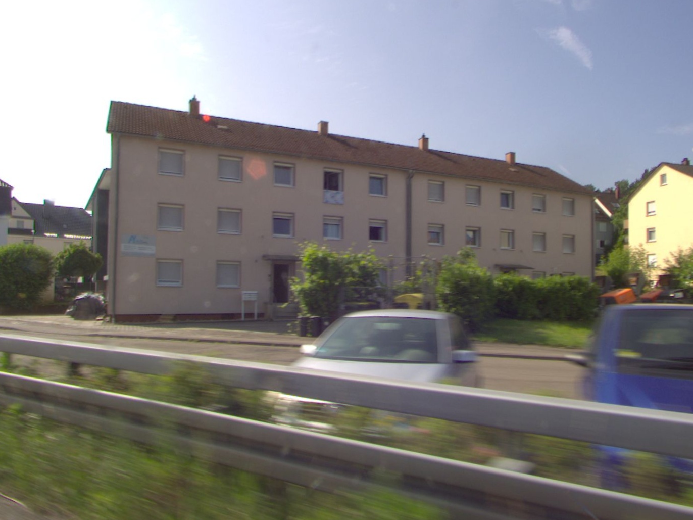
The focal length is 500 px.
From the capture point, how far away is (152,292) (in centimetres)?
2410

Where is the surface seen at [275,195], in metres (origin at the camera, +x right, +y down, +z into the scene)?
(-3.78, -3.30, 26.77)

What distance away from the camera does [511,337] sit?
629 inches

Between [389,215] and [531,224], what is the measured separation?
11220 mm

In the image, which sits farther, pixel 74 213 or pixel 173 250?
pixel 74 213

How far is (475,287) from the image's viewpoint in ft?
55.2

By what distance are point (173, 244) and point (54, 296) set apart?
620 inches

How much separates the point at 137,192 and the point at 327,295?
12014 mm

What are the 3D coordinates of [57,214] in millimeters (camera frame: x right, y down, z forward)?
(-42576, -6428, 74462)

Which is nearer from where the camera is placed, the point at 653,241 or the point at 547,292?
the point at 547,292

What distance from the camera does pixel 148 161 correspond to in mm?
24304

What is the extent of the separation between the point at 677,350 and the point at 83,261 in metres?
40.6

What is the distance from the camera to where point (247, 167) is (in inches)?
1033

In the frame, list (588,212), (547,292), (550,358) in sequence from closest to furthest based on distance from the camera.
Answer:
1. (550,358)
2. (547,292)
3. (588,212)

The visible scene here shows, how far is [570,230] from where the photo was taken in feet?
116

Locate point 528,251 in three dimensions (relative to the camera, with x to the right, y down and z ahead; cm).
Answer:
(1252, -57, 3379)

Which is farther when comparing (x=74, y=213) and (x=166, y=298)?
(x=74, y=213)

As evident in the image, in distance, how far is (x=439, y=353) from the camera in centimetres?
582

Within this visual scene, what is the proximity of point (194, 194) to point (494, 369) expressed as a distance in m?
18.3

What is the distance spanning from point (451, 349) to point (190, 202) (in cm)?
2235

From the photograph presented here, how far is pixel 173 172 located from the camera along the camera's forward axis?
2498cm

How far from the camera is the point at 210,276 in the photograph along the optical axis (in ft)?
82.8

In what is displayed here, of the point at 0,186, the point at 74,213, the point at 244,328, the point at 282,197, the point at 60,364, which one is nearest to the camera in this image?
the point at 60,364
